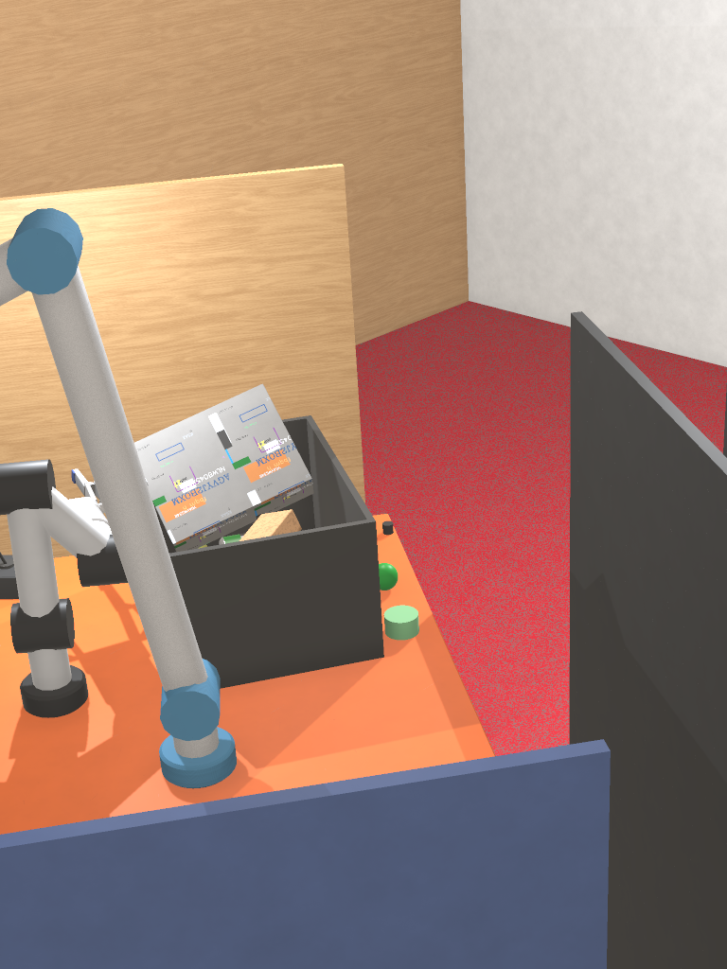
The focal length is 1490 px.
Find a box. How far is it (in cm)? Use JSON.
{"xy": [222, 469], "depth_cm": 219.6}
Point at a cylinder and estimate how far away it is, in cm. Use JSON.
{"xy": [401, 623], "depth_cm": 216.9}
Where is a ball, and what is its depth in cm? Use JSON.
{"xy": [387, 576], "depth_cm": 229.1}
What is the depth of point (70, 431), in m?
2.723
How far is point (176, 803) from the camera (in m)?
1.863
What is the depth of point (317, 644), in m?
2.105
